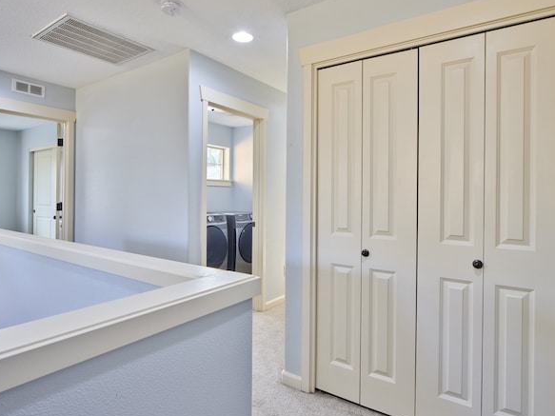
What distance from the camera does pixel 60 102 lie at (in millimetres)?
3567

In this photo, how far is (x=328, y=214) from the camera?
1973 mm

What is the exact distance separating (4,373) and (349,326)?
1.62m

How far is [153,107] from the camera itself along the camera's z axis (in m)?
2.89

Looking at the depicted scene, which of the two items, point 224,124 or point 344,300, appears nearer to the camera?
point 344,300

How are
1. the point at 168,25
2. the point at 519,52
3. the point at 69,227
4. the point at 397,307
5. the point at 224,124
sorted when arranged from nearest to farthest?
1. the point at 519,52
2. the point at 397,307
3. the point at 168,25
4. the point at 69,227
5. the point at 224,124

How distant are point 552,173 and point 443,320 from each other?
0.80 m

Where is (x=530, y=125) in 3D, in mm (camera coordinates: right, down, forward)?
(1075, -352, 1454)

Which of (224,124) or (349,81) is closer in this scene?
(349,81)

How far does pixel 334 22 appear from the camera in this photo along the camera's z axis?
76.0 inches

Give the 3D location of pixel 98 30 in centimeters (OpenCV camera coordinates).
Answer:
(-124, -123, 236)

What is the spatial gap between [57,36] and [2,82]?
1.25m

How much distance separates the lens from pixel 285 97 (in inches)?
146

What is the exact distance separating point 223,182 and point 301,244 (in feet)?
12.5

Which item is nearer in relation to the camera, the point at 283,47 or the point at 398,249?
the point at 398,249

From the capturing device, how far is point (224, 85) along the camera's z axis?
2938mm

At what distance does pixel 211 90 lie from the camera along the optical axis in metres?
2.80

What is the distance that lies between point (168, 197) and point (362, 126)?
5.46 ft

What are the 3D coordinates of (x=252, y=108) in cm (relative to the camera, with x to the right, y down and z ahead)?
(-23, -94, 322)

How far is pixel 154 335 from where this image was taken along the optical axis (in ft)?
2.87

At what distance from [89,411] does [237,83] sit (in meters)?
2.81

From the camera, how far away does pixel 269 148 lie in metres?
3.51

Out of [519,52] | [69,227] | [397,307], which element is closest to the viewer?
[519,52]
